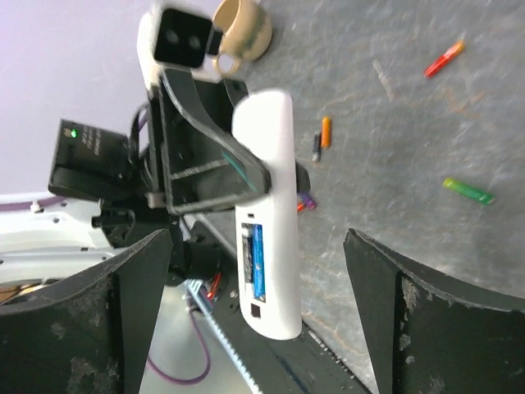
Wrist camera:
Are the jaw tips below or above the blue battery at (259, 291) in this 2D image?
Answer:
above
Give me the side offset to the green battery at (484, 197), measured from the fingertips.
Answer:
202 millimetres right
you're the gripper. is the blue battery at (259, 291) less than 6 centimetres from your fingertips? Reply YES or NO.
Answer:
YES
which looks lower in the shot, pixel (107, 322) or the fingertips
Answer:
pixel (107, 322)
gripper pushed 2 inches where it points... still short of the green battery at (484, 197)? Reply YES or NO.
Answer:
YES
